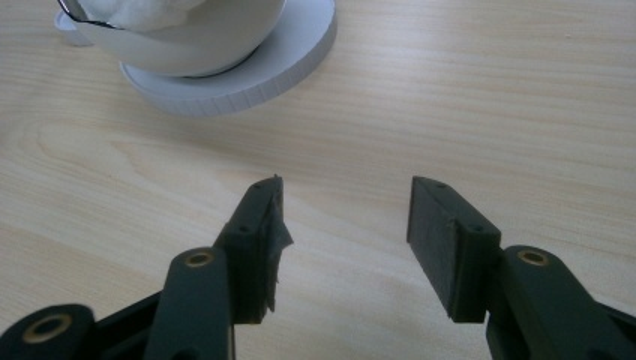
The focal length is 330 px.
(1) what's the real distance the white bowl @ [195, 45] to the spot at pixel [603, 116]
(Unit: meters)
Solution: 0.22 meters
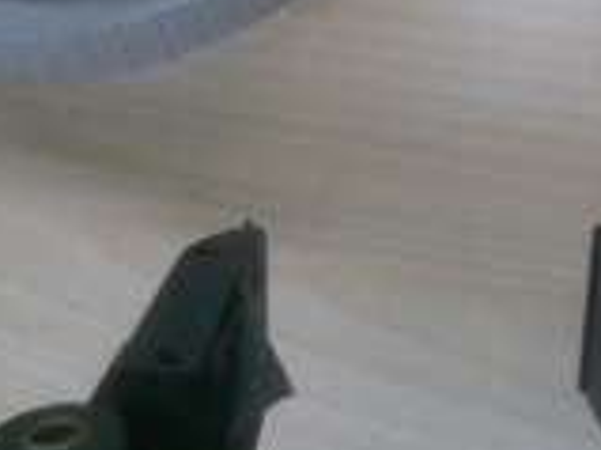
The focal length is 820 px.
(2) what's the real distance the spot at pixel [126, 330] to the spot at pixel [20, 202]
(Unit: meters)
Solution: 0.05 meters
